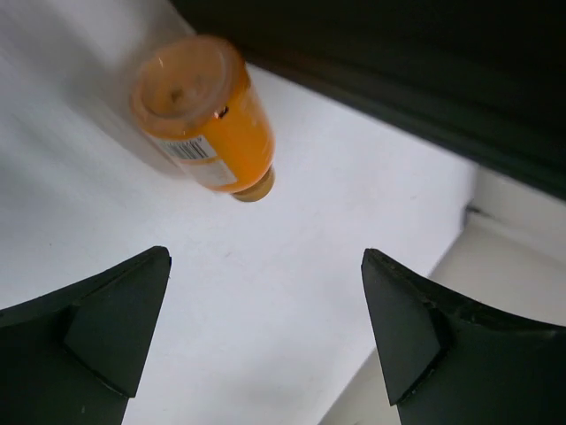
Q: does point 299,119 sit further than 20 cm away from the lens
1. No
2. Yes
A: 2
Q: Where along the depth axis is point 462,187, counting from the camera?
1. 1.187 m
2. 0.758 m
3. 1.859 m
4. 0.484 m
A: 2
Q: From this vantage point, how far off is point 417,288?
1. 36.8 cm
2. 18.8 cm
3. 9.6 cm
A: 3
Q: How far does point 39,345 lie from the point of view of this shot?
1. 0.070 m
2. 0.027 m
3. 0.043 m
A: 1
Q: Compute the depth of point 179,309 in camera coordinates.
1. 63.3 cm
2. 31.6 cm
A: 2
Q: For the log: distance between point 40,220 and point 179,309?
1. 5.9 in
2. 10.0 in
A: 1
